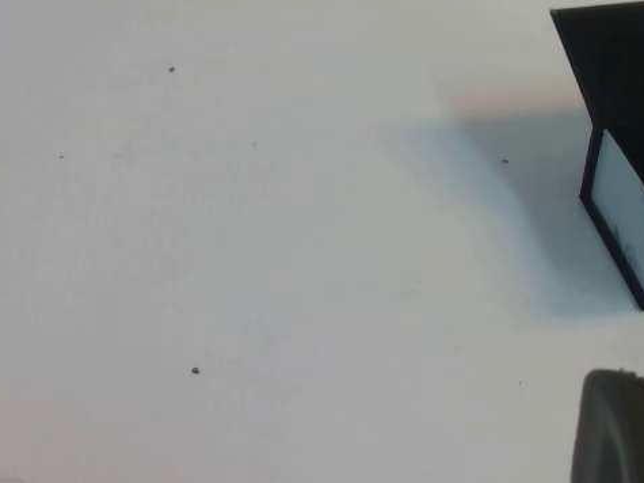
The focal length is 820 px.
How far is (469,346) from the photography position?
0.942 ft

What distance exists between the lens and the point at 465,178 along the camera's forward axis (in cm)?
35.8

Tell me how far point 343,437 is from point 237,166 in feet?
0.516

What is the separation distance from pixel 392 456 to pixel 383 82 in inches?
8.78

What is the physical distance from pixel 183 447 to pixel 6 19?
0.346 metres

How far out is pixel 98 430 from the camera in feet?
0.892

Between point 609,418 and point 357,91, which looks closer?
point 609,418

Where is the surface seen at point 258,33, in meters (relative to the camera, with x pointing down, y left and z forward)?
(-0.118, 0.036, 0.470)

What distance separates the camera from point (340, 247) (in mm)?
330

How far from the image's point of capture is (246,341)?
296 millimetres

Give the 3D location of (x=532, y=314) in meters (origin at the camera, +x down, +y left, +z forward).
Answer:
(0.026, -0.076, 0.297)

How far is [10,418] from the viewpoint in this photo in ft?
0.913

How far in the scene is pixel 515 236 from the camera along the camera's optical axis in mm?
328

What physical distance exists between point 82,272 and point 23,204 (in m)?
0.059

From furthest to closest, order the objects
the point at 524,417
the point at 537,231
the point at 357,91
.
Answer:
the point at 357,91 → the point at 537,231 → the point at 524,417

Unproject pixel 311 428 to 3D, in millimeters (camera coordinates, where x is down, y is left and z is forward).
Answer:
(61, 4, 266)

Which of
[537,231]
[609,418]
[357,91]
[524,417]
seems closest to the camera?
[609,418]

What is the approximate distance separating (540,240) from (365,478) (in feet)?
0.418

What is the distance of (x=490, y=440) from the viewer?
0.258 metres

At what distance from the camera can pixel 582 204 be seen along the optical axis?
34.1 cm

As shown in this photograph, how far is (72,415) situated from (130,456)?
29mm
